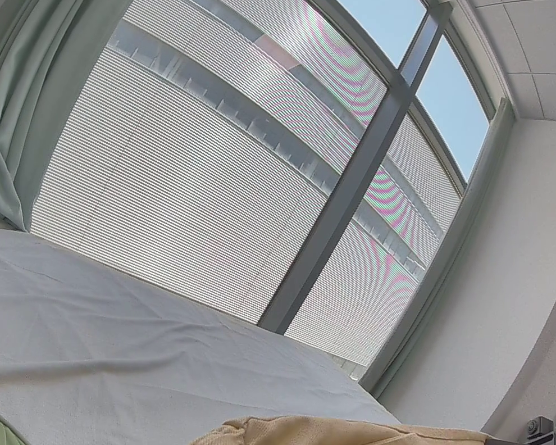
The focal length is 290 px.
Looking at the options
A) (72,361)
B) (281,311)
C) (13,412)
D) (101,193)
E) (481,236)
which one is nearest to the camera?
(13,412)

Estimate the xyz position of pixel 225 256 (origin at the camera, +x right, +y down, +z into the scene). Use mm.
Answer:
(-251, 159, 1388)

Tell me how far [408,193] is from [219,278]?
1.358 m

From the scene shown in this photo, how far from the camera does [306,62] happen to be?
58.00 inches

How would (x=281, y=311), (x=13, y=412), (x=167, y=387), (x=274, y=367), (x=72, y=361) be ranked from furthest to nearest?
(x=281, y=311) > (x=274, y=367) > (x=167, y=387) > (x=72, y=361) > (x=13, y=412)

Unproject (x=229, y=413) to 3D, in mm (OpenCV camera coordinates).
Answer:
(-91, 381, 496)

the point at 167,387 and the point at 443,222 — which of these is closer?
the point at 167,387

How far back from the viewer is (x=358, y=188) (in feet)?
5.283

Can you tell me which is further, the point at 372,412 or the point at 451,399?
the point at 451,399

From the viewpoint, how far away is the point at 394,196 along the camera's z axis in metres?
1.844

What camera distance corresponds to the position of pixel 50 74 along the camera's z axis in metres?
0.762

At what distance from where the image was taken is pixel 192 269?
1.296 meters

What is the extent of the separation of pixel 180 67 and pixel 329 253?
1130 millimetres

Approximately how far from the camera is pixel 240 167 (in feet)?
4.445

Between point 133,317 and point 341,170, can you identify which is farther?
point 341,170

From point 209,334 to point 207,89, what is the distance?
3.257 feet

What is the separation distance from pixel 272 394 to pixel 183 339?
0.295 meters

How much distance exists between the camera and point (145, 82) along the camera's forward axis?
3.485ft

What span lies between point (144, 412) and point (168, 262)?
912 mm

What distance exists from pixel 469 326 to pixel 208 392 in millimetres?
1977

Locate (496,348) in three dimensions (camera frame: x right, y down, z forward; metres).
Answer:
(1.488, 0.724, 1.600)

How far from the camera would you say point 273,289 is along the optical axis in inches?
62.70

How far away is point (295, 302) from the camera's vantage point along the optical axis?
151.6cm
